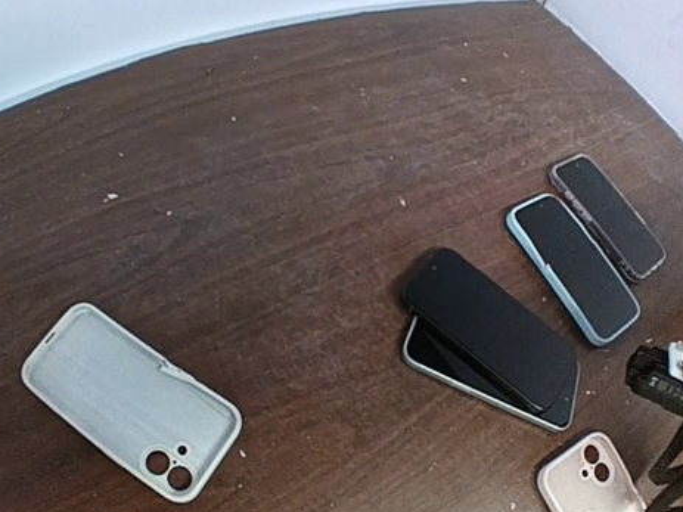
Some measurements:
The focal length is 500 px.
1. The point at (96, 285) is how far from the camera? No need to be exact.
344mm
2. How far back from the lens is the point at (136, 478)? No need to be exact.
278mm
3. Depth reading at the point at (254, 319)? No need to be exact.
353mm
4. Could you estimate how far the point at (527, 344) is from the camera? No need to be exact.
370mm
